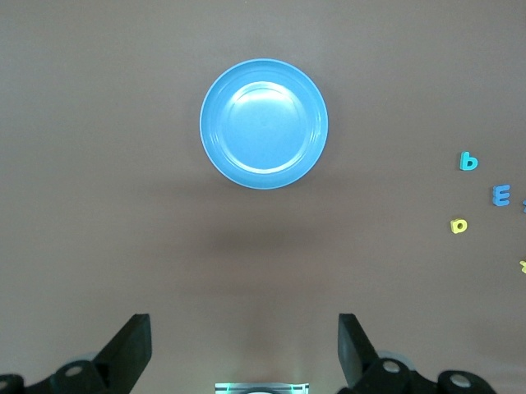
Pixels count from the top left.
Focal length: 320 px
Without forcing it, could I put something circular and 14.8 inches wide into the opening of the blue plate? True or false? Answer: false
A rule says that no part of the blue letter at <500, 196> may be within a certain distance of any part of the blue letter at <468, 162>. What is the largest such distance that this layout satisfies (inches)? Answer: ~2.2 inches
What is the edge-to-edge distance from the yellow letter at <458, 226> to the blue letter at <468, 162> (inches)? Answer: ~3.5 inches
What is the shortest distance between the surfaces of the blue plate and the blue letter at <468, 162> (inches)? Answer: ~9.1 inches
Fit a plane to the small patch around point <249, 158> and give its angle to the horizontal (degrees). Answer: ~2°
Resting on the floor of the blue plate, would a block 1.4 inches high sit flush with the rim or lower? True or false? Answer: false
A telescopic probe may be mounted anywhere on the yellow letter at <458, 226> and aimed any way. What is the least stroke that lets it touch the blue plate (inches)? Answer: ~10.6 inches
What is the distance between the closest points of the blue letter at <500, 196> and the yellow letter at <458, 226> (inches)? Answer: ~2.1 inches
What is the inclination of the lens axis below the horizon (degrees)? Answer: ~75°
